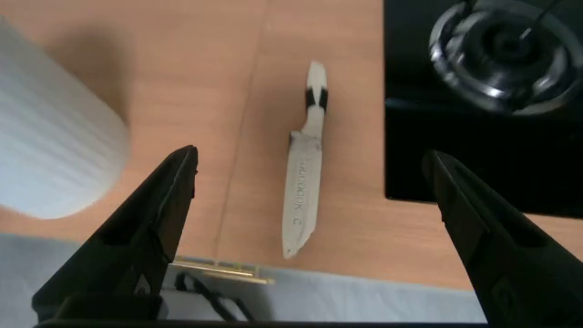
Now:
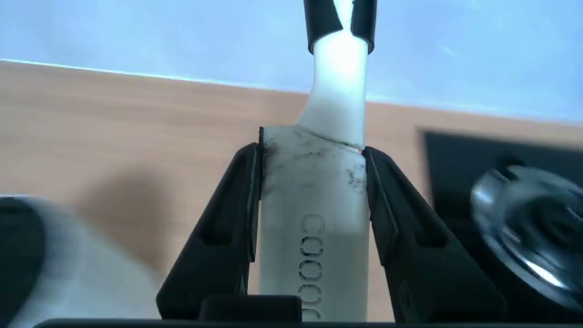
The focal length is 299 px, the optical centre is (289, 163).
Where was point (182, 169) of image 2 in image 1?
[134, 23]
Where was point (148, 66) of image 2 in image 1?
out of view
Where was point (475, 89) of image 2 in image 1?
out of view
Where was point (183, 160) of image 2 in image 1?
[134, 15]
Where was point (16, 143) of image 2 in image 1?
out of view
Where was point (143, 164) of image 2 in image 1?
[93, 21]
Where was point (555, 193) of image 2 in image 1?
[513, 16]
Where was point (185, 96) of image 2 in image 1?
out of view
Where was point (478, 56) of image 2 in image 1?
out of view
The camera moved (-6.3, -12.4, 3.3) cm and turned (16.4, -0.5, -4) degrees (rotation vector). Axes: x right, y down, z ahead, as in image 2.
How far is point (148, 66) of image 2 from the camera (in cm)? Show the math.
Same point in image 1: out of view, so can't triangulate
Depth by eye ≈ 67.9 cm
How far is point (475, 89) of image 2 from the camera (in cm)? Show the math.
Same point in image 1: out of view, so can't triangulate
Depth by eye ≈ 58.5 cm
